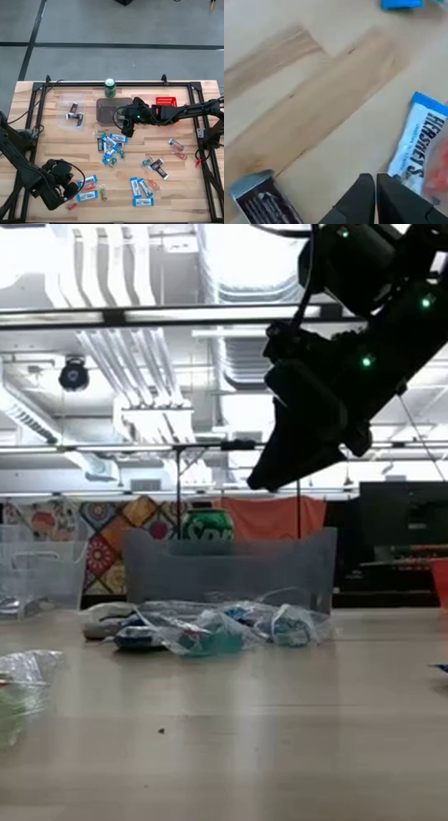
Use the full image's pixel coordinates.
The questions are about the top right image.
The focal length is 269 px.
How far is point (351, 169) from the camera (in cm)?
19.6
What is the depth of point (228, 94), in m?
0.19
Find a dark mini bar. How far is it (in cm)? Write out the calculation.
Pixel: (266, 207)
Endpoints: (248, 220), (285, 198)
Span in the image = sqrt((285 - 248)^2 + (220 - 198)^2) = 43 px
True span: about 2.8 cm
Depth = focal length * true span / span in the image = 269 * 2.8 / 43 = 17.5 cm
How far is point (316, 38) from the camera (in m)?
0.21
